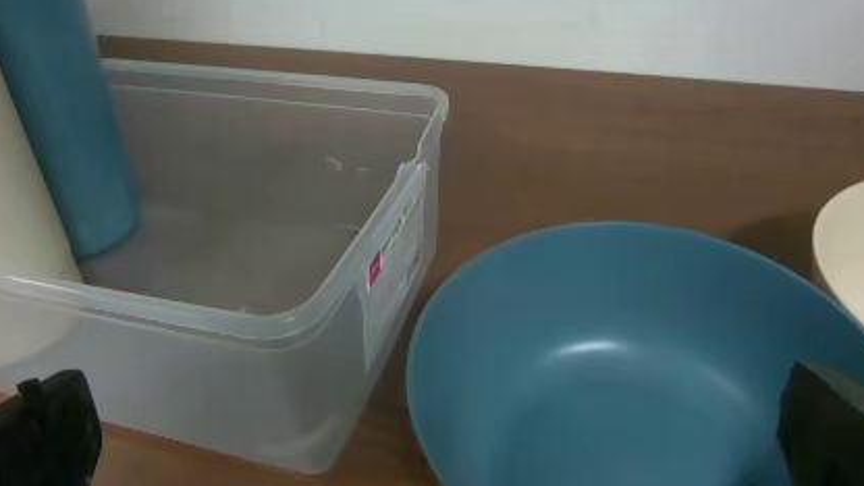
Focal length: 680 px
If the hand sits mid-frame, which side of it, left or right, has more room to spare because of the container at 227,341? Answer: right
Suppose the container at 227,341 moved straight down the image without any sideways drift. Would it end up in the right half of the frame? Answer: no
